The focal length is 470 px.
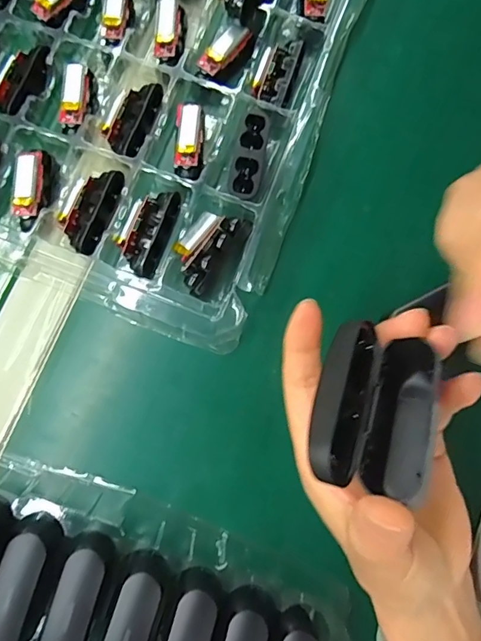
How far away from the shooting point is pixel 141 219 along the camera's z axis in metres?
0.31

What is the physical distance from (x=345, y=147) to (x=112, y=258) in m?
0.19

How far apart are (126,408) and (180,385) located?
0.04 meters

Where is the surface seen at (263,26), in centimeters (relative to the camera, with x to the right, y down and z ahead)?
(1.6, -20.9, 32.2)

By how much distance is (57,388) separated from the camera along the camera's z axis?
12.05 inches

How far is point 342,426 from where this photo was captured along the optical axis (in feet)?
0.59

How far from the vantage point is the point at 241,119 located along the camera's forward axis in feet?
1.01

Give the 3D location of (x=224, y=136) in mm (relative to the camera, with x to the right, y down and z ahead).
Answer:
(-11, -124, 309)

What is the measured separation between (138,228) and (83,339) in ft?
0.27

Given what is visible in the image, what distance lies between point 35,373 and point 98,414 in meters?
0.05

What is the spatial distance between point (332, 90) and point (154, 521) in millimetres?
322

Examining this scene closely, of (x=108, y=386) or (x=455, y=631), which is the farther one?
(x=108, y=386)

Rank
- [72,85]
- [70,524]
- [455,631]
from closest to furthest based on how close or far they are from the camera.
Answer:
[455,631], [70,524], [72,85]

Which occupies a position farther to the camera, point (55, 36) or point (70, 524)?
point (55, 36)

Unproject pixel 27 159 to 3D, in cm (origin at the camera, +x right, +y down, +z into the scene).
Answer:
(-13.9, -10.5, 29.4)

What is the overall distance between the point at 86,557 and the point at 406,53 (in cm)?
42.1

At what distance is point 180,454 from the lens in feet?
1.02

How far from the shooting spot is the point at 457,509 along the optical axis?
236 millimetres

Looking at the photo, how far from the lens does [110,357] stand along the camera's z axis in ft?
1.02

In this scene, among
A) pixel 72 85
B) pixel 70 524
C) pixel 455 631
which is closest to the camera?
pixel 455 631

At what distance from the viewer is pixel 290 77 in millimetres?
321

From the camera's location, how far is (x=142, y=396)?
0.31m

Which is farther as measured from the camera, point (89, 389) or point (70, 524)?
point (89, 389)
